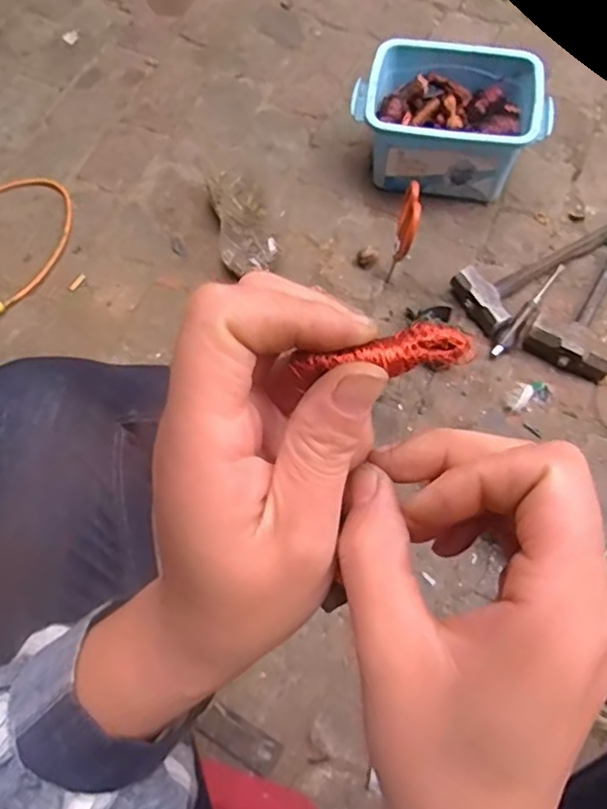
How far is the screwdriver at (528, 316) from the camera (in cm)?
91.9
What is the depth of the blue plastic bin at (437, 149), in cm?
96.5
